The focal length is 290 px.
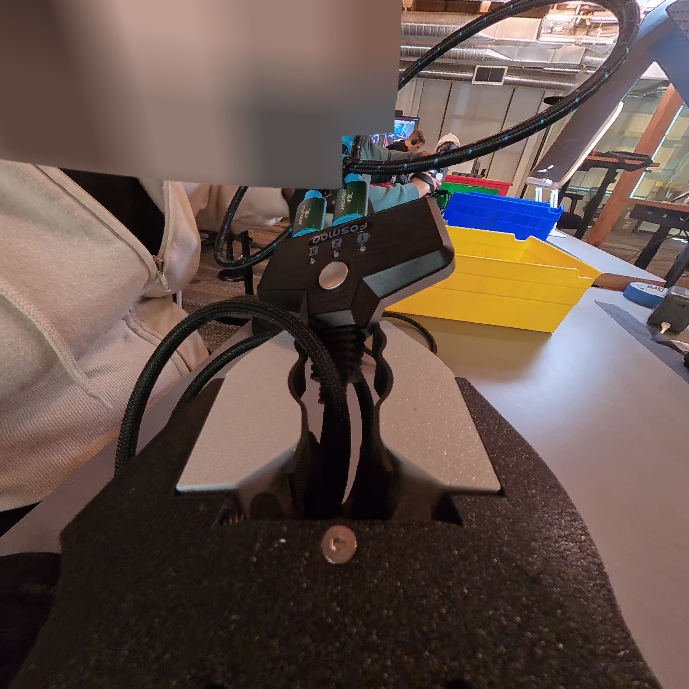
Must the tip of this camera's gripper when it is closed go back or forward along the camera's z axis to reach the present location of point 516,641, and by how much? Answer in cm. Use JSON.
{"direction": "back", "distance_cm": 10.4}

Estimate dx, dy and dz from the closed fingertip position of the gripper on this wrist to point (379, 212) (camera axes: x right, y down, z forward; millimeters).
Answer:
(17, -50, -16)

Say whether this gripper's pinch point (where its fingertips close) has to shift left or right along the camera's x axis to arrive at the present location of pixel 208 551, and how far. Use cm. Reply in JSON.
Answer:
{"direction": "left", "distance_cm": 2.1}

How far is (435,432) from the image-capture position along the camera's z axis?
7.6cm

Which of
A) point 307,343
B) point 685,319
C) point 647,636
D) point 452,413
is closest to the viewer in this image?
point 452,413

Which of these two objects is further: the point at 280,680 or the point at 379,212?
the point at 379,212

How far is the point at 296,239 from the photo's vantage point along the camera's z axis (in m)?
0.144

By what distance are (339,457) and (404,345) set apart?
0.155 feet

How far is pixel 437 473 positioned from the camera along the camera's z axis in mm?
66

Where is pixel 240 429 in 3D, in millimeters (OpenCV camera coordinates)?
(-27, 22, 75)

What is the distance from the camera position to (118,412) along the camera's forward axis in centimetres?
23.8

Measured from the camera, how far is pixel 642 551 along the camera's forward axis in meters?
0.189

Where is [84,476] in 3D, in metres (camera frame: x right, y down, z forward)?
(-0.173, 0.088, 0.192)

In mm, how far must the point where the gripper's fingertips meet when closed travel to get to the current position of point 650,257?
3555

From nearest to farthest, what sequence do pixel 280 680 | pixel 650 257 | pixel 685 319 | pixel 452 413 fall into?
pixel 280 680, pixel 452 413, pixel 685 319, pixel 650 257

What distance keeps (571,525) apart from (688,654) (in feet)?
0.669

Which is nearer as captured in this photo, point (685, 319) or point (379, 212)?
point (379, 212)

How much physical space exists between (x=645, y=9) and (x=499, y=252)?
5360 millimetres

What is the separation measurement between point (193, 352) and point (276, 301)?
223 mm

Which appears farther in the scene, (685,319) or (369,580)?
(685,319)

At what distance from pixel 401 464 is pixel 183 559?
1.79 inches

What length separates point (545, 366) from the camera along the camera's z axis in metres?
0.366

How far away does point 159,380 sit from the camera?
0.268 meters

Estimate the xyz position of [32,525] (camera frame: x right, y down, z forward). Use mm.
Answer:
(-179, 104, 166)

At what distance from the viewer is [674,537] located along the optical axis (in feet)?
0.655

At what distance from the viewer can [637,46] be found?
773mm

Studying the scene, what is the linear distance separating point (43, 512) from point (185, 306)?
191.9cm
